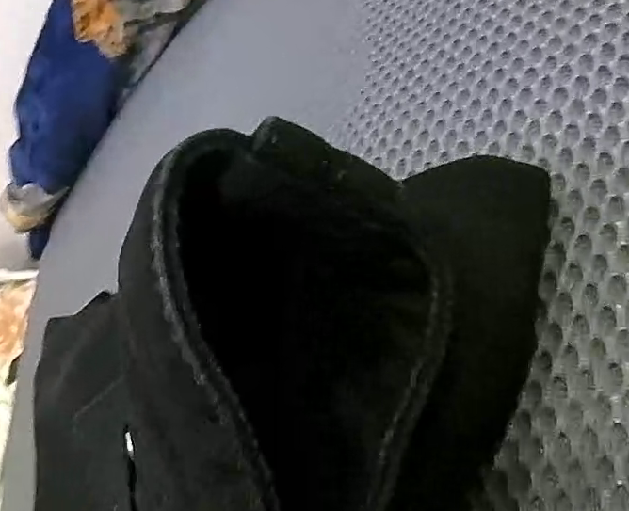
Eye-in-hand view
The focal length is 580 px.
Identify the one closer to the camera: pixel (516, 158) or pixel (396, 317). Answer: Pixel (396, 317)
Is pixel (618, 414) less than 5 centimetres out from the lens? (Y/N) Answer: N
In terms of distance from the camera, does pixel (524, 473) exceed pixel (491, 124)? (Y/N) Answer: N
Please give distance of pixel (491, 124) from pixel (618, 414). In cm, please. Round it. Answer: 7 centimetres
